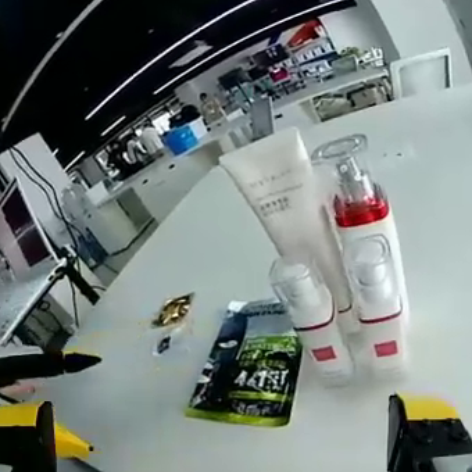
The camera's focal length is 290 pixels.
Query: What's the depth to the white tube located at (x=270, y=170)? Roughly is fine. Reply in plain English.
Result: In camera coordinates, the white tube located at (x=270, y=170) has a depth of 185 mm.
Query: How wide is the small bottle located at (x=297, y=283), for grasping purposes? Roughly is fine. Reply in plain English.
Result: The width across the small bottle located at (x=297, y=283) works out to 28 mm.
Query: The red-collared pump bottle located at (x=358, y=203) is how far from the camera? Roughly is fine. Reply in plain English.
Result: From the look of it, the red-collared pump bottle located at (x=358, y=203) is 165 mm from the camera.
